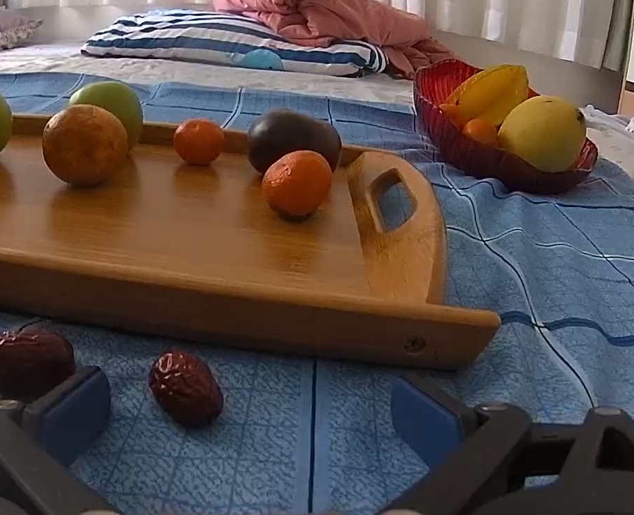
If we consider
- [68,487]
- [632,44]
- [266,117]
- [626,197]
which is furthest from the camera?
[632,44]

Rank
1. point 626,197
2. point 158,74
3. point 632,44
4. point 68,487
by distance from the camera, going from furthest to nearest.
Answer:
point 632,44 > point 158,74 > point 626,197 > point 68,487

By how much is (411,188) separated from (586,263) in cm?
14.0

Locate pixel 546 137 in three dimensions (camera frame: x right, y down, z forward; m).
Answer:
(0.220, -0.111, 0.450)

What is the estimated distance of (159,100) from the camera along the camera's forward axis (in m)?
0.60

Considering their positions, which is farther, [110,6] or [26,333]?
[110,6]

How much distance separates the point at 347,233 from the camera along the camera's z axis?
291mm

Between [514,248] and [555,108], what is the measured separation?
0.23 metres

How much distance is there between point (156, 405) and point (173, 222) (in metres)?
0.14

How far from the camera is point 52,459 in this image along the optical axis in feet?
0.22

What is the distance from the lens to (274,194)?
287 mm

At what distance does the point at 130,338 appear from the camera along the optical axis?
0.18 metres

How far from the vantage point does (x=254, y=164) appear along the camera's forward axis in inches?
13.74

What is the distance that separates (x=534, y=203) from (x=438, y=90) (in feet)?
0.69

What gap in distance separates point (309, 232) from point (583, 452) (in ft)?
0.73

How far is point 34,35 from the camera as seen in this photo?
1.56 meters

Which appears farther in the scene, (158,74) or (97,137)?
(158,74)

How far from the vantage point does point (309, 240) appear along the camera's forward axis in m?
0.28

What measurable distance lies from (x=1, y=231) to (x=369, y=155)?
10.46 inches

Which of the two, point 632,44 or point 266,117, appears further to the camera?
point 632,44

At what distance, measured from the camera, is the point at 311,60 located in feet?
3.60

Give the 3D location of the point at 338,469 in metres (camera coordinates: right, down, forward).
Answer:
(0.008, 0.062, 0.143)

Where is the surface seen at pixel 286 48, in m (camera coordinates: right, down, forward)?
(-0.061, -0.464, 1.093)
